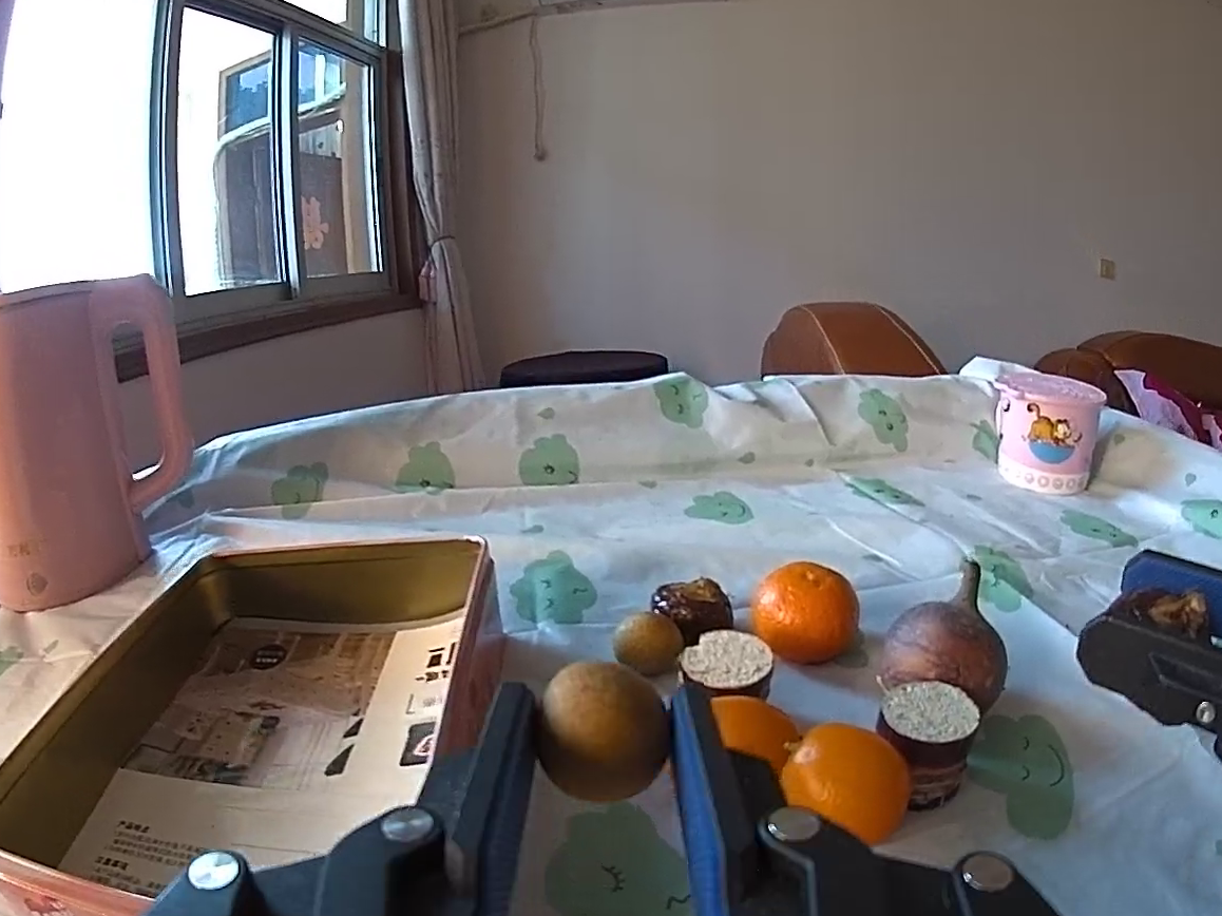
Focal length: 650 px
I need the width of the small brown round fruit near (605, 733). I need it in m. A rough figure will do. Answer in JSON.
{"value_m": 0.02}
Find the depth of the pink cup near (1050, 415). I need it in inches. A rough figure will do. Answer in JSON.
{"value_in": 16}
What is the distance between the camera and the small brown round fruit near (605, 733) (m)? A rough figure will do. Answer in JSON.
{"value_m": 0.11}
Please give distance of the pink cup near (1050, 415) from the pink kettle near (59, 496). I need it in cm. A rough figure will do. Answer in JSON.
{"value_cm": 72}
